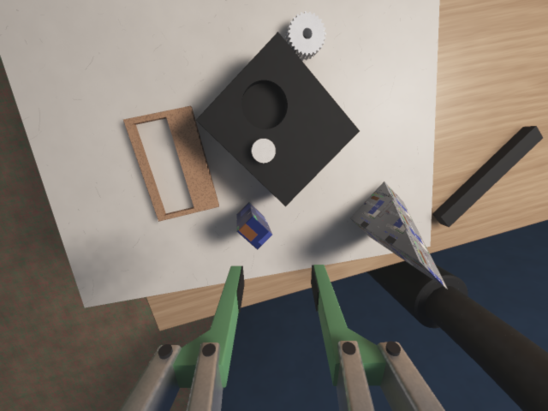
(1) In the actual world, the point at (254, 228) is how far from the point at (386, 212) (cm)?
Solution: roughly 15.6 centimeters
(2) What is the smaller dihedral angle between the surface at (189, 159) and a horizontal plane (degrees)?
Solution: roughly 0°
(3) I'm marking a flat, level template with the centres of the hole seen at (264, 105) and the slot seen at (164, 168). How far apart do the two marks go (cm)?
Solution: roughly 12.6 centimeters
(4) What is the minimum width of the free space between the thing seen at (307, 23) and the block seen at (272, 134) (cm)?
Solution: roughly 1.8 centimeters
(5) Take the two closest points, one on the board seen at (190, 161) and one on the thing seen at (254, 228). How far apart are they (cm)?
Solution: roughly 2.4 centimeters
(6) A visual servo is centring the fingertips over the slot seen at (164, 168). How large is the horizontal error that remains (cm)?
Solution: roughly 10.9 centimeters
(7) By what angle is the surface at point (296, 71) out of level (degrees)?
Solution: roughly 0°
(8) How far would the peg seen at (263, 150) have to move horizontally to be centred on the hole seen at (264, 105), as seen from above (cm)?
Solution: roughly 4.3 centimeters
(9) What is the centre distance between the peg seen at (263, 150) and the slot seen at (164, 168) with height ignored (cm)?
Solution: roughly 10.9 centimeters
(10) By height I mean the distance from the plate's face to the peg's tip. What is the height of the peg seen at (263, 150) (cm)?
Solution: roughly 0.9 centimeters
